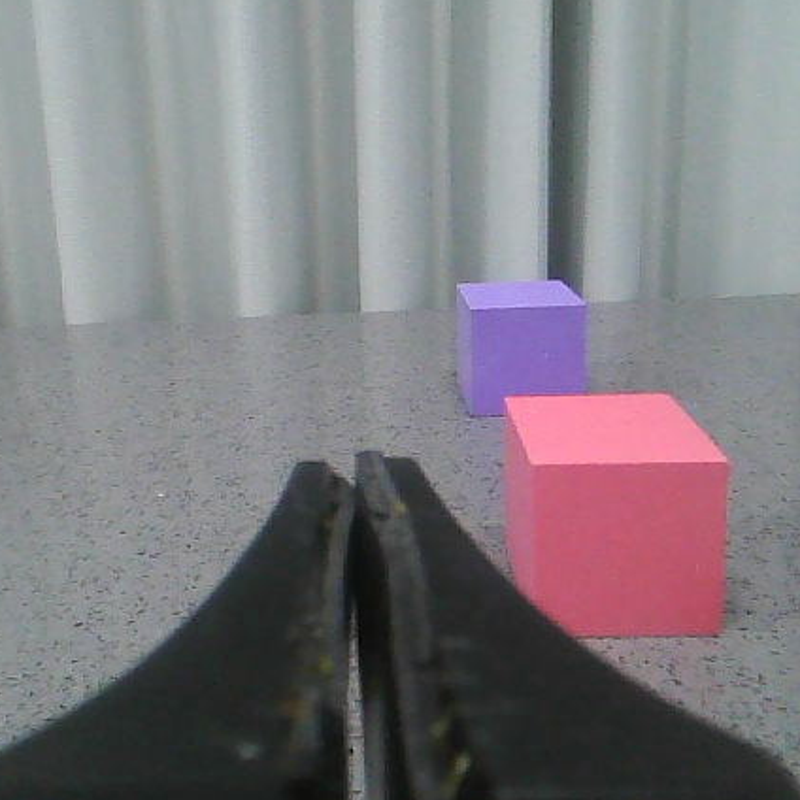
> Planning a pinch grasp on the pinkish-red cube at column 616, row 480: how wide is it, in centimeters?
Approx. 7.2 centimeters
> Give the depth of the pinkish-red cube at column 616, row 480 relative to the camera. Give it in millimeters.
Approx. 286 millimeters
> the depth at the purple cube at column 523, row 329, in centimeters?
Approx. 48.2 centimeters
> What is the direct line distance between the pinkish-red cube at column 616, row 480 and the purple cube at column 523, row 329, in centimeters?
Approx. 20.0 centimeters
